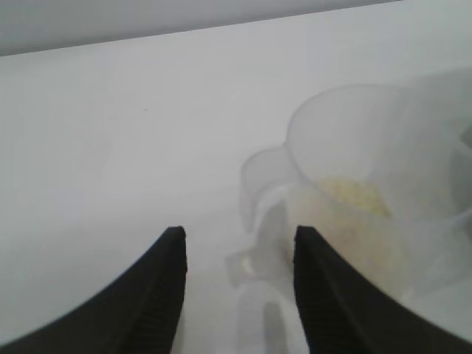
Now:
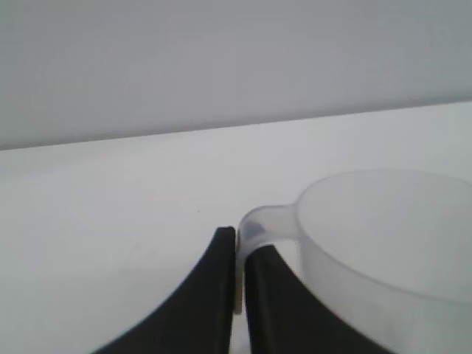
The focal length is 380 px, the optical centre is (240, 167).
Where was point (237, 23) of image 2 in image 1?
out of view
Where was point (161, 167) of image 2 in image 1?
[105, 77]
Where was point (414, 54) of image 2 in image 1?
out of view
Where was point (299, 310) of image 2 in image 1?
on the gripper
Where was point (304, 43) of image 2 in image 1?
out of view
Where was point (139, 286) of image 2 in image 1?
[111, 174]
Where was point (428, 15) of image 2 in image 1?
out of view
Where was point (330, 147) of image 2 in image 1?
[267, 51]
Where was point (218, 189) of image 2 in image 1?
[169, 92]
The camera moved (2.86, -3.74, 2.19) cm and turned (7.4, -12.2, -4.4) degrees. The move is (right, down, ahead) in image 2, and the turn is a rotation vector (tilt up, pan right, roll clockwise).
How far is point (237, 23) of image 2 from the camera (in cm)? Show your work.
In image 1: out of view, so can't triangulate
Depth ≈ 30.9 cm
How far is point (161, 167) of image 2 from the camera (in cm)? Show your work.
In image 1: (105, 77)
Lens distortion: small
With the camera's turn undone = (105, 77) rotated by (-7.4, 12.2, 4.4) degrees = (198, 124)
Parallax in y = 124 - 167 = -43 px
Pixels from centre = 124 - 167 = -43 px
Depth = (focal length · move down - pixels from centre · move ahead) / parallax = (380 · (-3.74) - (-43) · 2.19) / (-43) = (-1421.2 - (-94.17)) / (-43) = -1327.03 / (-43) = 30.9 cm
